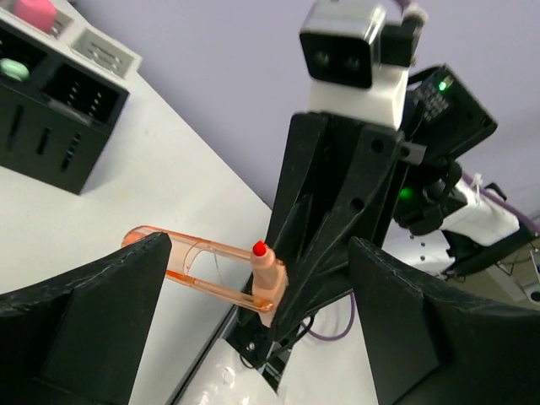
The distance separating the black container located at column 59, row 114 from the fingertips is 34.7 cm.
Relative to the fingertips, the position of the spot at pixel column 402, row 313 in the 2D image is lower.
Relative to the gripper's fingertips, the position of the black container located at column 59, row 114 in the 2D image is higher.
